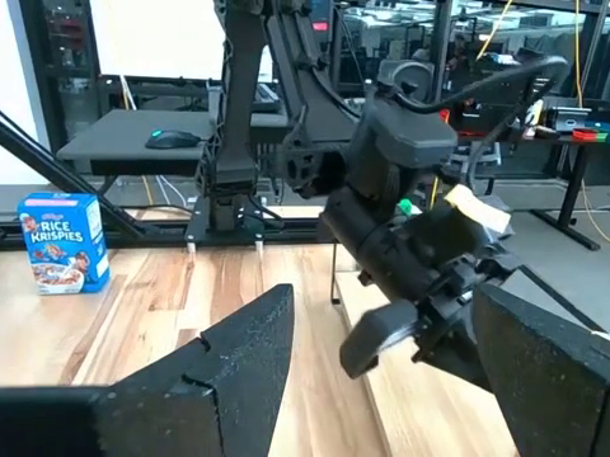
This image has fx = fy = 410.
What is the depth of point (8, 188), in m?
2.718
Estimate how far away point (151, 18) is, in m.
2.681
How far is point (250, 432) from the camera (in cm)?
7.3
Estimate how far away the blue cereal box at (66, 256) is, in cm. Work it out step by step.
Real size ≈ 13.0 cm
Edges: (56, 193), (72, 292)
Size in pixels = √((72 − 56)² + (292 − 193)²) = 100 px
Distance from the camera = focal length × real size / size in pixels = 410 × 13.0 / 100 = 53.3 cm
